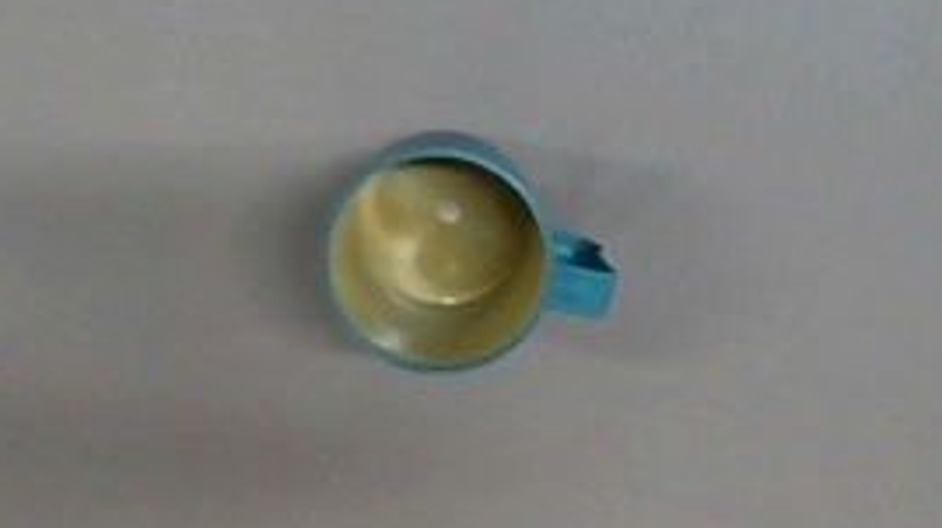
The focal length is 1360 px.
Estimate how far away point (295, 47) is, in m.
0.556
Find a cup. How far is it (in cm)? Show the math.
Location: (446, 260)
Endpoints: (374, 351), (533, 193)
Size in the image = sqrt((533 - 374)**2 + (351 - 193)**2) = 224 px
True size ~ 9.1 cm
Distance from the camera = focal length * true size / size in the image = 1360 * 9.1 / 224 = 55.2 cm
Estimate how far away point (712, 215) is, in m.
0.567
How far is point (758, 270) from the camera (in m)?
0.573
